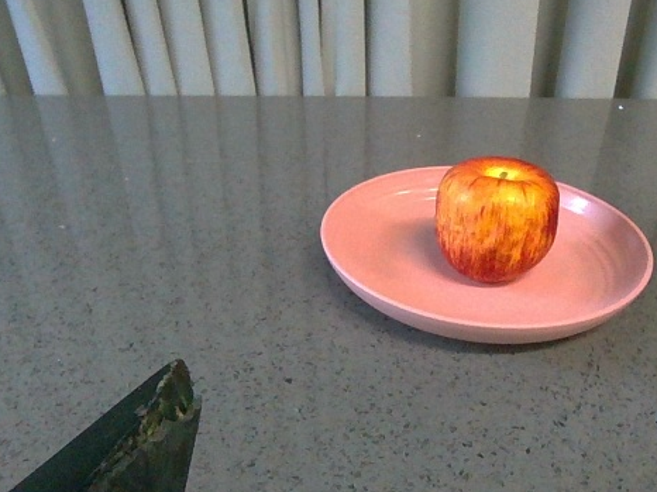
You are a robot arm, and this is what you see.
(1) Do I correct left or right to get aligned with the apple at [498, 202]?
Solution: To bring the tool in line with the apple at [498, 202], nudge it right.
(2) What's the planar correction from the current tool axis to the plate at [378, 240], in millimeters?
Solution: Aligning the claw with the plate at [378, 240] in the gripper's frame takes 1 mm to the left and 110 mm down.
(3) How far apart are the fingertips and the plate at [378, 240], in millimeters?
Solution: The gap from the gripper tips to the plate at [378, 240] is around 269 mm.
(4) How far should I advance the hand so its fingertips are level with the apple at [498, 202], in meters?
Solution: The forward offset of the apple at [498, 202] from the gripper's fingertips along the gripper's axis is 0.187 m.
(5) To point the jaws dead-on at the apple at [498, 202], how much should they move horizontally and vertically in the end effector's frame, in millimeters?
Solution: The alignment correction needed for the apple at [498, 202] in the gripper frame is 59 mm to the right and 55 mm down.
